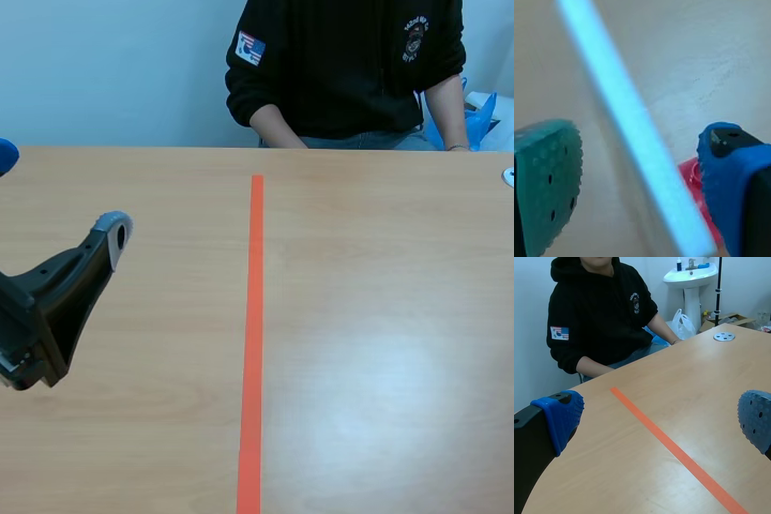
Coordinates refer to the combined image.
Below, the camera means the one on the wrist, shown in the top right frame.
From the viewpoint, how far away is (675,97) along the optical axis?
203 millimetres

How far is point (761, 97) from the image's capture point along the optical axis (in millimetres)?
196

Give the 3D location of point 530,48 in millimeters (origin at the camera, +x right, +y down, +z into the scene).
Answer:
(-54, -39, 225)

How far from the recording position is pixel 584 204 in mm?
191

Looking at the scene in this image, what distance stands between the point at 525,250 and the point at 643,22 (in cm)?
15.0

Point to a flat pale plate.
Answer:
(634, 136)

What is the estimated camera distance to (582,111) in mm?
208

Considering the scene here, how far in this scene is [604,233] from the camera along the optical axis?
18.5cm

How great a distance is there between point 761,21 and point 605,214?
113 mm

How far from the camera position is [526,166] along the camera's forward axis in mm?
92

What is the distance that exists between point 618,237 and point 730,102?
0.244 ft

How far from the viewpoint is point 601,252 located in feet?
0.597

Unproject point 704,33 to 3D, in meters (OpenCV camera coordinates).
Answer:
(0.029, -0.045, 0.213)

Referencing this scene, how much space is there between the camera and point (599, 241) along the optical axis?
18.4cm

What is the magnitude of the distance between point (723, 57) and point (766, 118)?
3.5 centimetres
